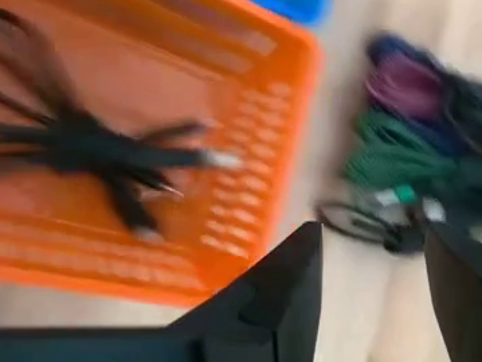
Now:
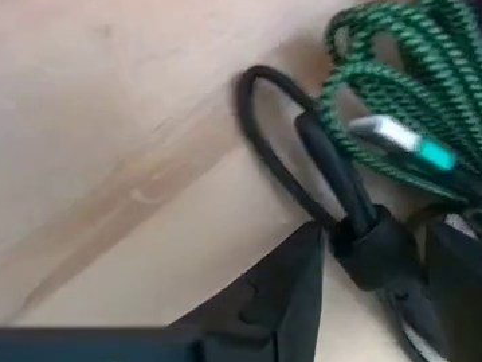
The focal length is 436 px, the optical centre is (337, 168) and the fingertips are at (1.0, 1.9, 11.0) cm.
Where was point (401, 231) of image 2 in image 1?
[416, 234]
